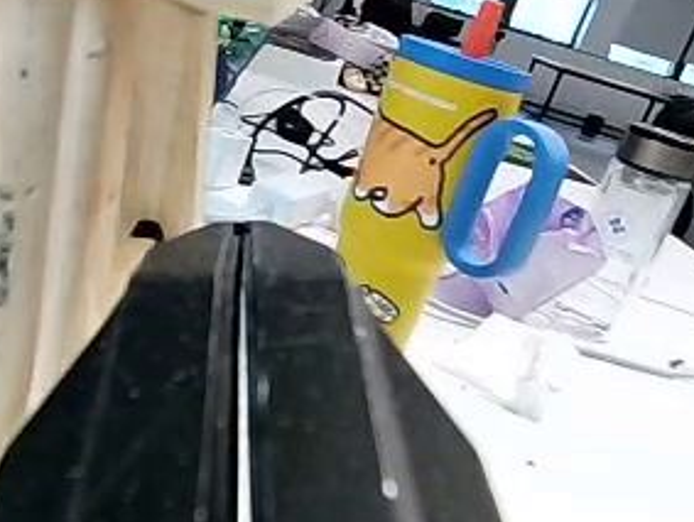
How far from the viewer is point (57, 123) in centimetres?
12.3

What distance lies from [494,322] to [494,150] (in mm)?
202

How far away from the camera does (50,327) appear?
137 millimetres

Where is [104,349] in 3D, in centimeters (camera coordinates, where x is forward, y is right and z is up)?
(6.7, -2.3, -0.8)

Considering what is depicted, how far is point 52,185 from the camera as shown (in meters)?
0.127

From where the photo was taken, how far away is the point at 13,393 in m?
0.139

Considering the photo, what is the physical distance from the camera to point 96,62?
0.401 ft

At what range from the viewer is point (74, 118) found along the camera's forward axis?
12.4cm

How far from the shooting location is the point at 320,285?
0.255 ft

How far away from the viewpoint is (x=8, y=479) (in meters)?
0.057

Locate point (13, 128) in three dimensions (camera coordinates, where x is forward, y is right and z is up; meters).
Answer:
(0.121, -0.058, 0.023)

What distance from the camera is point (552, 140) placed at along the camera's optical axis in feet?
1.421

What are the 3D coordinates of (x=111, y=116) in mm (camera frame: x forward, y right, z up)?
(129, -43, 26)
